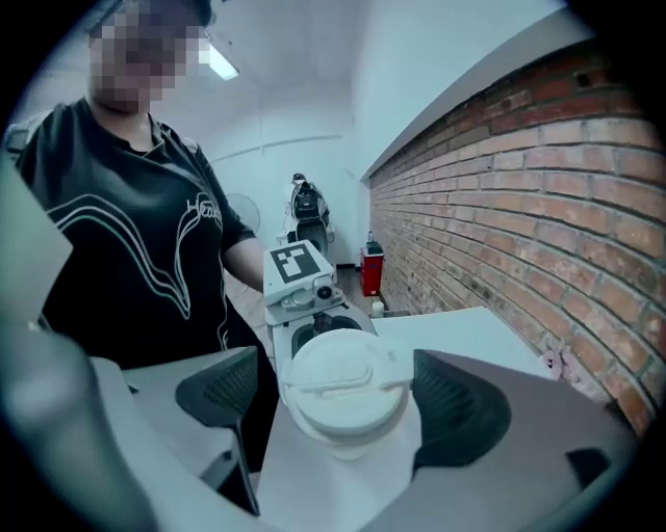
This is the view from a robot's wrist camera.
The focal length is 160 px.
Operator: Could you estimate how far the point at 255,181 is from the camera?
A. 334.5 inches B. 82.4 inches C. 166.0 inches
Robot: B. 82.4 inches
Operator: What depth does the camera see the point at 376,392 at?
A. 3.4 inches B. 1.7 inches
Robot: A. 3.4 inches
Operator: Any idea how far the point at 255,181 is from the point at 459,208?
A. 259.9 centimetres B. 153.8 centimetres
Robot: A. 259.9 centimetres
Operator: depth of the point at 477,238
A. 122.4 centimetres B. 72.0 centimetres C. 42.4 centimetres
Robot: C. 42.4 centimetres
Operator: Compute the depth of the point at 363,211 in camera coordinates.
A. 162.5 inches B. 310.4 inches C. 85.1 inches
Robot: C. 85.1 inches
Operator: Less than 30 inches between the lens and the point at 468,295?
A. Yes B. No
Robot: A. Yes
